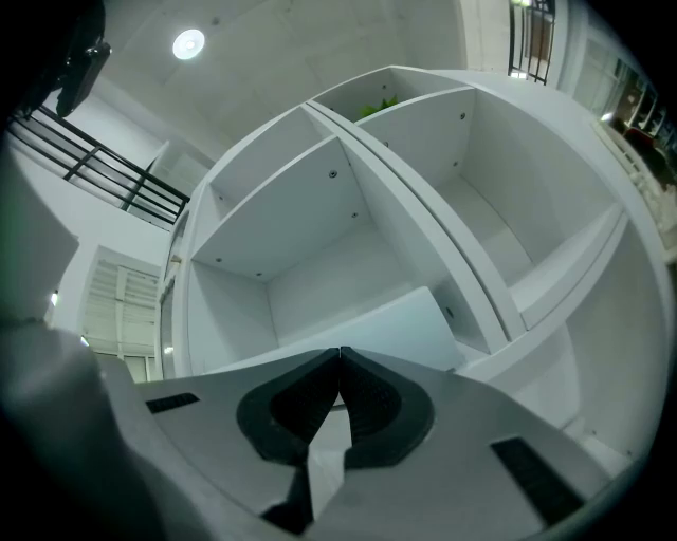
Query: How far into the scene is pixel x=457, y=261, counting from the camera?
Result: 10.1cm
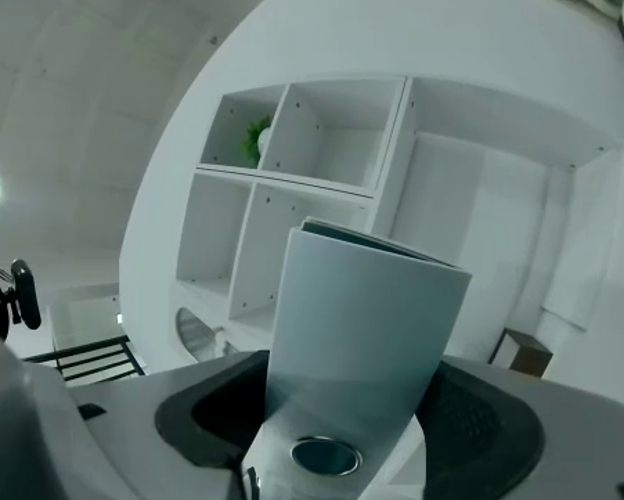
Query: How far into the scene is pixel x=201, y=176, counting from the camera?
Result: 69.1cm
